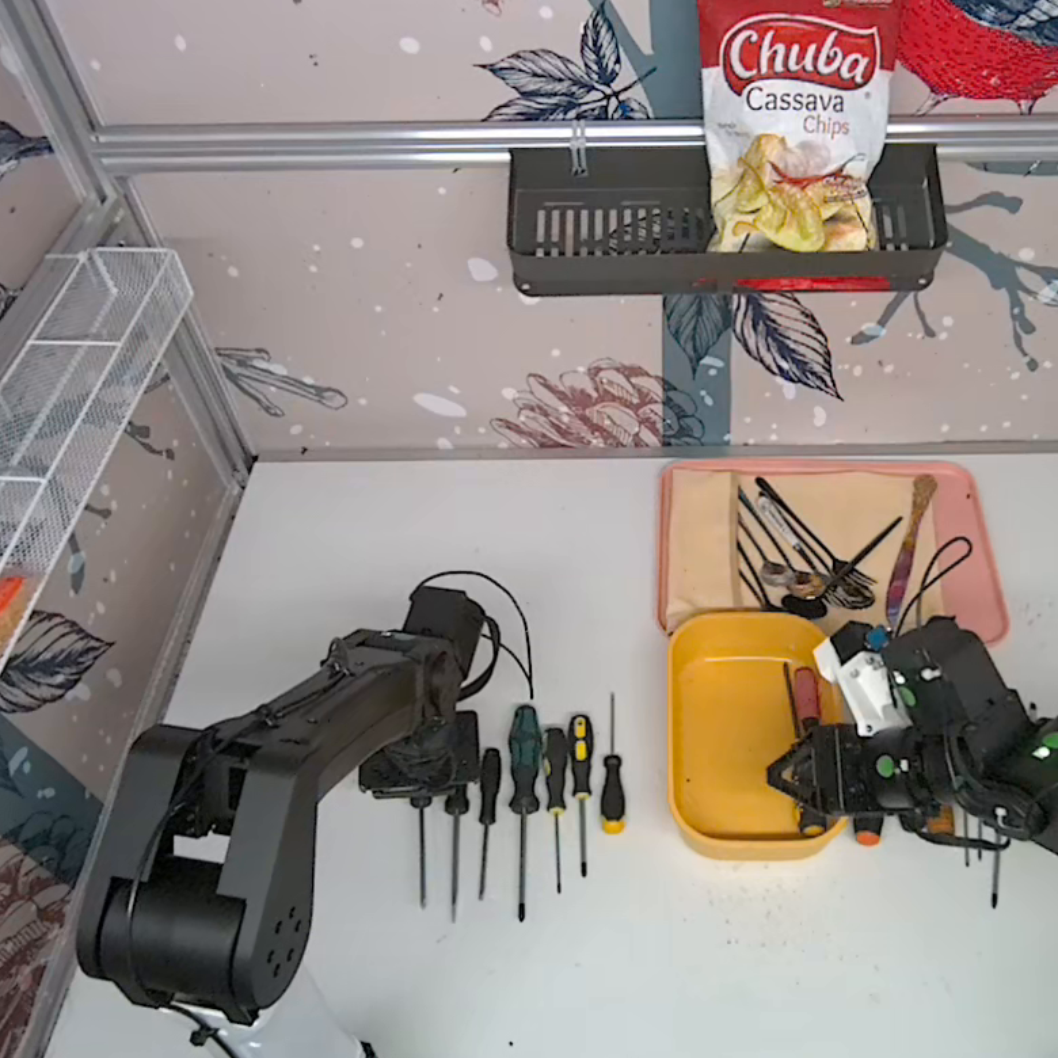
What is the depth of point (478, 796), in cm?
93.4
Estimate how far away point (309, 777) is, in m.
0.497
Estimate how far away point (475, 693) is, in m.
0.846
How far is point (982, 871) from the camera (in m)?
0.894
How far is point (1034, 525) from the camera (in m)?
1.159
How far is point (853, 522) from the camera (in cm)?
116.1
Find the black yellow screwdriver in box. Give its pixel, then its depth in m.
(556, 799), 0.929 m
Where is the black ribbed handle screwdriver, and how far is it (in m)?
(487, 814), 0.924 m
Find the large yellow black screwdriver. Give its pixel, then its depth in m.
(583, 781), 0.943 m
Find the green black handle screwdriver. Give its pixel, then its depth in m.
(524, 805), 0.918 m
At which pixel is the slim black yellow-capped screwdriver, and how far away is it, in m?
(615, 824), 0.906 m
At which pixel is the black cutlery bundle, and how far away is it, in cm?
(792, 574), 109.8 cm
